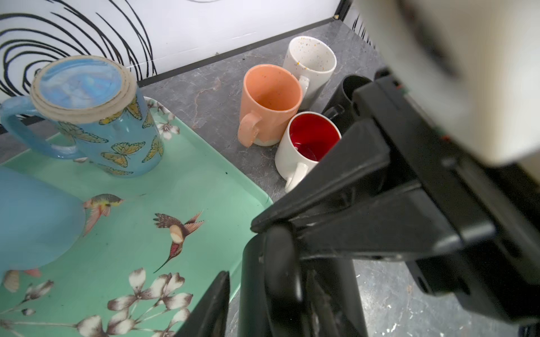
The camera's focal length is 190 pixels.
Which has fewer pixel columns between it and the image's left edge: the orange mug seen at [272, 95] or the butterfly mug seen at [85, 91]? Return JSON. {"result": "the butterfly mug"}
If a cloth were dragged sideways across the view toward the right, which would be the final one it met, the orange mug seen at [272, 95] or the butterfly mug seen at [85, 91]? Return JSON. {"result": "the orange mug"}
